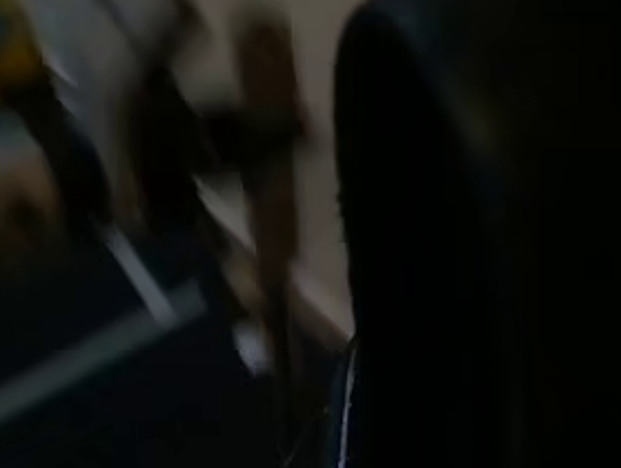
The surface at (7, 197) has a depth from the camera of 0.312 meters.
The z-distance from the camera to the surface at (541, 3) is 0.063 meters.
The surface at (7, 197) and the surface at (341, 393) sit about 0.256 meters from each other.
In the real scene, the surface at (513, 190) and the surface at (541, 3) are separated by 0.015 meters, point to point.
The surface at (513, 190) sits 0.057 meters from the camera.
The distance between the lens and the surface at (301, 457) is 0.077 meters.
